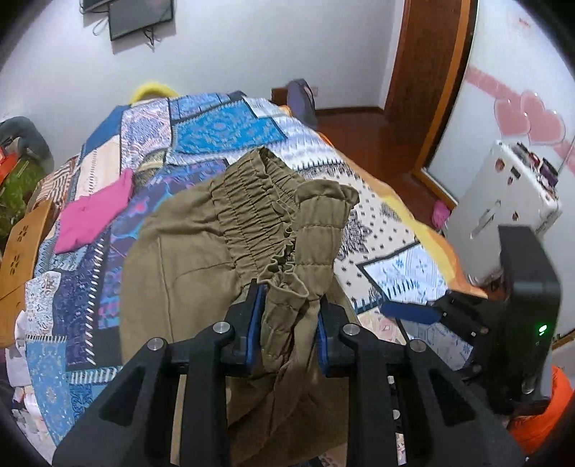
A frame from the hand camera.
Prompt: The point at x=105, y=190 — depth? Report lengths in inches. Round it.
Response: 15 inches

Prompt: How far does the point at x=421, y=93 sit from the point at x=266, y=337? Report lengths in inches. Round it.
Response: 87 inches

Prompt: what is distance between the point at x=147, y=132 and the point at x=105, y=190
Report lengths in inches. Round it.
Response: 8 inches

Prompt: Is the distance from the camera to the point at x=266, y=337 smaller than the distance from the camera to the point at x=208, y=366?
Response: Nope

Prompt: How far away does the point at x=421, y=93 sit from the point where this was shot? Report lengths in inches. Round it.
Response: 56 inches

